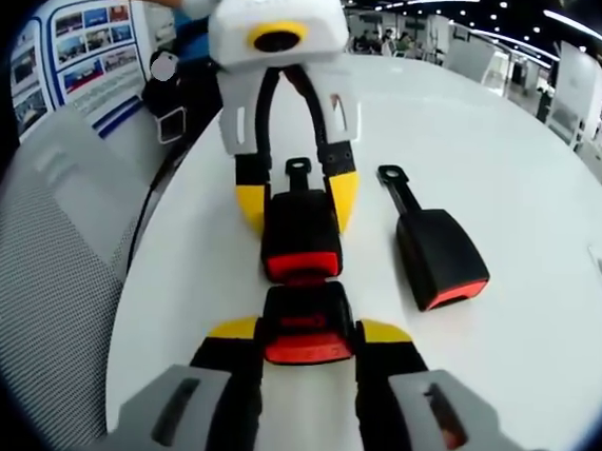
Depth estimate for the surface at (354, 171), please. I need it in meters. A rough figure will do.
Around 0.15 m.
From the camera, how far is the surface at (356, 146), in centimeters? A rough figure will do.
Around 26 cm.
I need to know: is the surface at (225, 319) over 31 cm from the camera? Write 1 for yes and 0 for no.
0
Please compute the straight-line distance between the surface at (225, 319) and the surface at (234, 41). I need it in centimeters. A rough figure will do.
Around 17 cm.
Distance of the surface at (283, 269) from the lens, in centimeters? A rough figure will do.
Around 14 cm.
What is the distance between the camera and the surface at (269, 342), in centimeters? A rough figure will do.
Around 10 cm.
